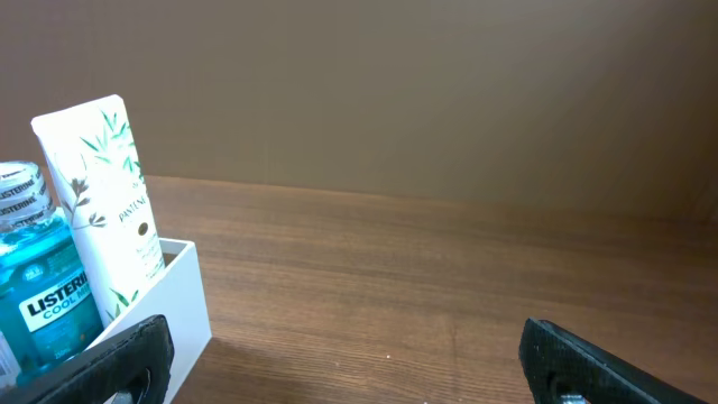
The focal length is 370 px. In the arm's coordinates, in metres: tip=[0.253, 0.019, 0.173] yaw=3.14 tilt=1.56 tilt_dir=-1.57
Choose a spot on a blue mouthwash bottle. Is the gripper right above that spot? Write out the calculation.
Blue mouthwash bottle: at (51, 324)
Where the gripper would land: below the picture
Error right in the picture ≈ -0.196 m
Error up in the picture ≈ 0.108 m
Picture right, in the arm's axes = (cos(yaw), sin(yaw)) = (cos(3.14), sin(3.14)) = (-1.000, 0.002)
Picture up, in the arm's axes = (-sin(yaw), cos(yaw)) = (-0.002, -1.000)
Move = error right × picture right + error up × picture up = -0.196 × (-1.000, 0.002) + 0.108 × (-0.002, -1.000) = (0.196, -0.108) m
New position = tip + move = (0.253, 0.019) + (0.196, -0.108) = (0.449, -0.089) m
Distance to move = √(0.196² + (-0.108)²) = 0.224 m
Lined up (within 0.02 m)? 0.224 ≥ 0.02, so no
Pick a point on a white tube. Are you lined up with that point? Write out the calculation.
White tube: at (83, 132)
Where the gripper would land: below the picture
Error right in the picture ≈ -0.157 m
Error up in the picture ≈ 0.131 m
Picture right, in the arm's axes = (cos(yaw), sin(yaw)) = (cos(3.14), sin(3.14)) = (-1.000, 0.002)
Picture up, in the arm's axes = (-sin(yaw), cos(yaw)) = (-0.002, -1.000)
Move = error right × picture right + error up × picture up = -0.157 × (-1.000, 0.002) + 0.131 × (-0.002, -1.000) = (0.157, -0.131) m
New position = tip + move = (0.253, 0.019) + (0.157, -0.131) = (0.410, -0.112) m
Distance to move = √(0.157² + (-0.131)²) = 0.204 m
Lined up (within 0.02 m)? 0.204 ≥ 0.02, so no
